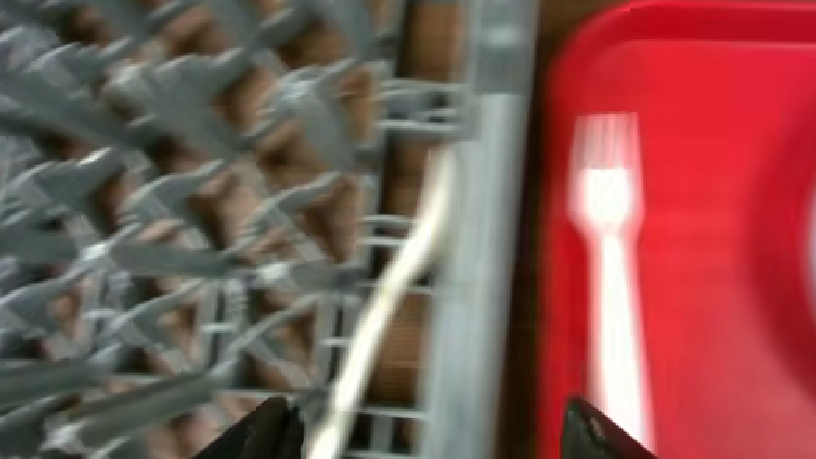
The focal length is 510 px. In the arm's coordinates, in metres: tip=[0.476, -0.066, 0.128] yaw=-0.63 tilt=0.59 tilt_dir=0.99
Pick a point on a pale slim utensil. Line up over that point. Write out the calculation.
Pale slim utensil: pixel (384, 305)
Spot straight below the gripper: (431, 391)
Offset right in the picture ≈ -0.022 m
Offset up in the picture ≈ 0.024 m
Picture right, in the arm's axes = (cos(yaw), sin(yaw)) = (cos(-0.63), sin(-0.63)) = (0.808, -0.589)
Picture up, in the arm's axes = (-sin(yaw), cos(yaw)) = (0.589, 0.808)
Move = offset right · picture right + offset up · picture up = -0.022 · (0.808, -0.589) + 0.024 · (0.589, 0.808) = (-0.004, 0.032) m
New position = tip + move = (0.476, -0.066) + (-0.004, 0.032) = (0.472, -0.034) m
Length of the move = √((-0.004)² + 0.032²) = 0.032 m
Lined up before the move (within 0.02 m)? 0.032 ≥ 0.02, so no
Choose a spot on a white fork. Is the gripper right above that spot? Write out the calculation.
White fork: pixel (610, 273)
Spot straight below the gripper: (431, 391)
Offset right in the picture ≈ 0.076 m
Offset up in the picture ≈ 0.038 m
Picture right, in the arm's axes = (cos(yaw), sin(yaw)) = (cos(-0.63), sin(-0.63)) = (0.808, -0.589)
Picture up, in the arm's axes = (-sin(yaw), cos(yaw)) = (0.589, 0.808)
Move = offset right · picture right + offset up · picture up = 0.076 · (0.808, -0.589) + 0.038 · (0.589, 0.808) = (0.084, -0.014) m
New position = tip + move = (0.476, -0.066) + (0.084, -0.014) = (0.560, -0.080) m
Length of the move = √(0.084² + (-0.014)²) = 0.085 m
Lined up (within 0.02 m)? 0.085 ≥ 0.02, so no
